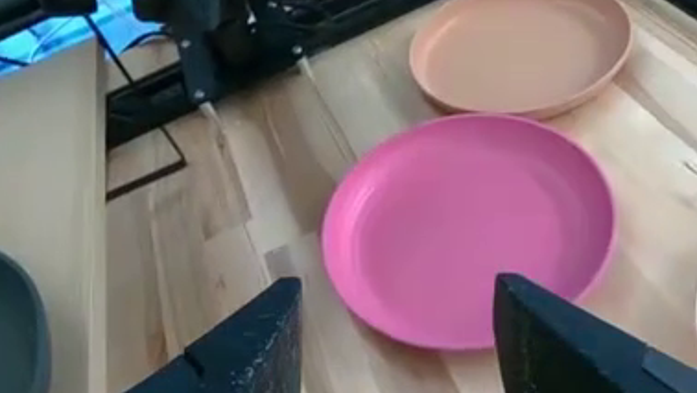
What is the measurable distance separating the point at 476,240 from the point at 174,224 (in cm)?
26.0

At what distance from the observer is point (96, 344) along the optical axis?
0.887 feet

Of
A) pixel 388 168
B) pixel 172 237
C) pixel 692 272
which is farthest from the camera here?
pixel 172 237

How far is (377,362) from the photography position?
1.254 ft

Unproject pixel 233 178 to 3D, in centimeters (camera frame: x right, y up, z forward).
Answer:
(-10.3, 1.6, 53.7)

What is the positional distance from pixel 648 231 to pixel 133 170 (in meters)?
0.450

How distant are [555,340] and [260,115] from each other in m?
0.527

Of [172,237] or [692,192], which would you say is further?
[172,237]

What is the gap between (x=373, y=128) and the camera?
0.529 metres

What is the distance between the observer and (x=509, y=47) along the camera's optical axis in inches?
21.64

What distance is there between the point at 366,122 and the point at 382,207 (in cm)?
10.9

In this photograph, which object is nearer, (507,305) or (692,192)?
(507,305)

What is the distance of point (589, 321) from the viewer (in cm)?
8.4

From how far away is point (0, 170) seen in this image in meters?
0.375

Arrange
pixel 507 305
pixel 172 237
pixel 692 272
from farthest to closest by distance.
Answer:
pixel 172 237 → pixel 692 272 → pixel 507 305

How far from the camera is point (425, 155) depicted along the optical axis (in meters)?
0.470

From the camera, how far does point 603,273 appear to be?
0.380m

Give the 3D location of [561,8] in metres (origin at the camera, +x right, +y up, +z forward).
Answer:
(0.200, 0.177, 0.565)

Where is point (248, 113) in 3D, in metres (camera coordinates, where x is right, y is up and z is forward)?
(-0.100, 0.082, 0.593)

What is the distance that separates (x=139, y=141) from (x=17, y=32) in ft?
1.138

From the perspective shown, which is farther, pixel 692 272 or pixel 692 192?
pixel 692 192

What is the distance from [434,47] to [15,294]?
430 mm

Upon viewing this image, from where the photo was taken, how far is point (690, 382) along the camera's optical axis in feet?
0.218
